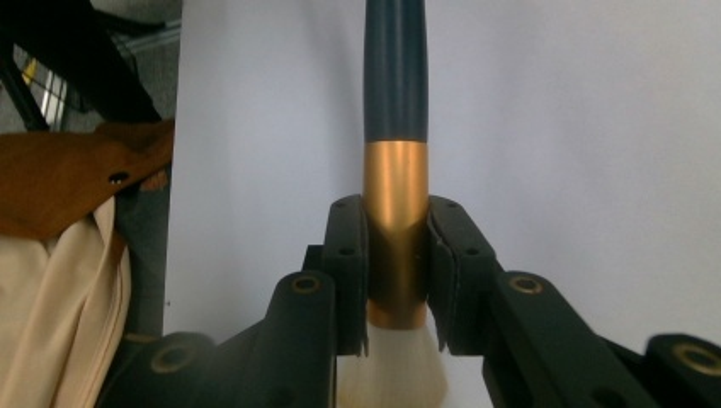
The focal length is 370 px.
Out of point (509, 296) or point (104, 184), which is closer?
point (509, 296)

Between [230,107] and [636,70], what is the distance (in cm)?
21.6

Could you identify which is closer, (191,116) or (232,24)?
(191,116)

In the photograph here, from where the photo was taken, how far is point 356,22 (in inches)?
8.73

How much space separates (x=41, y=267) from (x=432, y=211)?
0.264 meters

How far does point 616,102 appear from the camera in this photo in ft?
0.588

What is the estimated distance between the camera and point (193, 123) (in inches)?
8.34

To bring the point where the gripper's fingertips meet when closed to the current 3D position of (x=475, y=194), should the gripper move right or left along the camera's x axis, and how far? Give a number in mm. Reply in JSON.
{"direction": "right", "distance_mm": 45}

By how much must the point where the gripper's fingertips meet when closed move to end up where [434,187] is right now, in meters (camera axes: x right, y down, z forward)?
(0.027, -0.016, 0.064)

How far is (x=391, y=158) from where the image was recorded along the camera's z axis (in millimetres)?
80

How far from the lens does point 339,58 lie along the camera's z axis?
0.701 ft

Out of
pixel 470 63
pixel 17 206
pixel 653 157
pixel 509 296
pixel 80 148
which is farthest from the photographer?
pixel 80 148

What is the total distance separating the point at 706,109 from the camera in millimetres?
171

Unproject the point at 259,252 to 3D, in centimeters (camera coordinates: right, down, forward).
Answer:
(-4.7, 2.3, 17.6)

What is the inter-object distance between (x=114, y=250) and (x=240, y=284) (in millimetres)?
131

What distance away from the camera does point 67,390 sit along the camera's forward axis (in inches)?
7.87

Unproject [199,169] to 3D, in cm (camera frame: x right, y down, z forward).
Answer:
(-8.6, -1.9, 19.9)

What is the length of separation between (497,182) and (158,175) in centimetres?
24.8

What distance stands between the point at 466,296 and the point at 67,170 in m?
0.316

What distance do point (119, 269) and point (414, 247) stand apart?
0.236 metres

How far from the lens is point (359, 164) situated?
18.7 cm

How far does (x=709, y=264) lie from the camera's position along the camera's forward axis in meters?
0.148

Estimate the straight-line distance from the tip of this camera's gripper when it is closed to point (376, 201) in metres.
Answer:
0.032

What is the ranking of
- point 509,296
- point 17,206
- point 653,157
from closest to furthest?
1. point 509,296
2. point 653,157
3. point 17,206

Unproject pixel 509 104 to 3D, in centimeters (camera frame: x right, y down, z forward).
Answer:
(7.7, -5.1, 18.7)

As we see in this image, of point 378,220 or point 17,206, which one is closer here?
point 378,220

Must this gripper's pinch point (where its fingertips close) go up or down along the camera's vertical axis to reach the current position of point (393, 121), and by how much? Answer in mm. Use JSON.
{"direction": "up", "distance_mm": 26}
